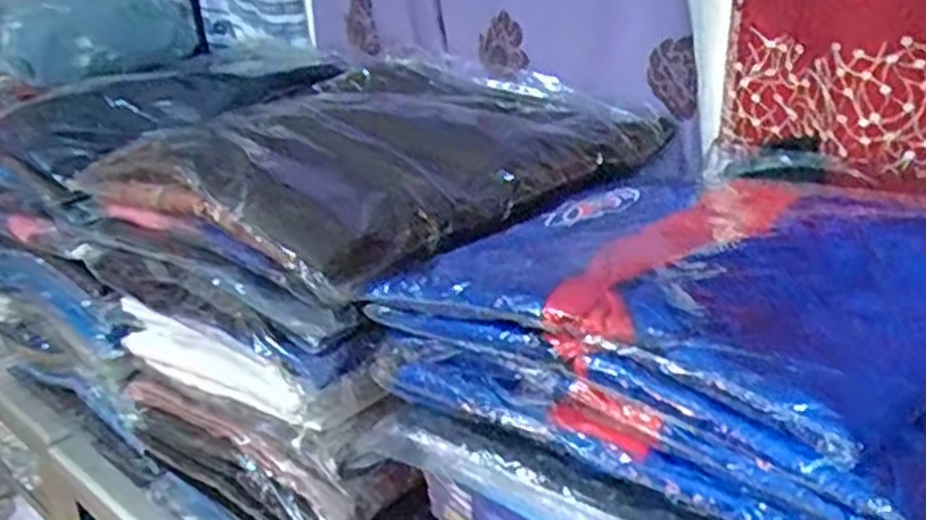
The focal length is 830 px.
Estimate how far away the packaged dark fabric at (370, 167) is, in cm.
64.2
